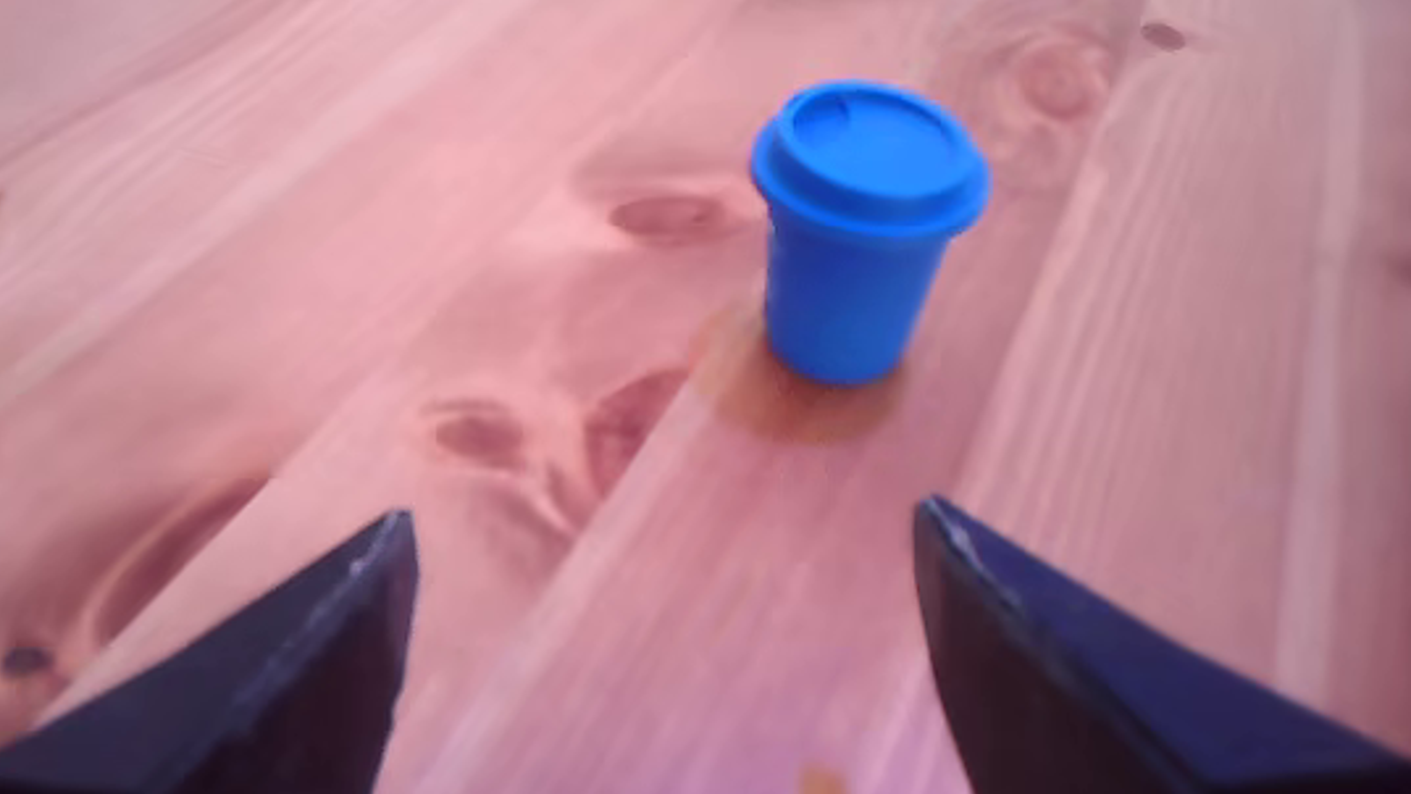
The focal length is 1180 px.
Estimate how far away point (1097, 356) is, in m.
0.209
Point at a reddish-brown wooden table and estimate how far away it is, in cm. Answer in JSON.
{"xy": [161, 111], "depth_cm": 25.7}
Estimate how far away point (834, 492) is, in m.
0.183
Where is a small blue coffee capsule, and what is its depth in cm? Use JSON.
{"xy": [868, 237], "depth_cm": 17.3}
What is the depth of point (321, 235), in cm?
22.7
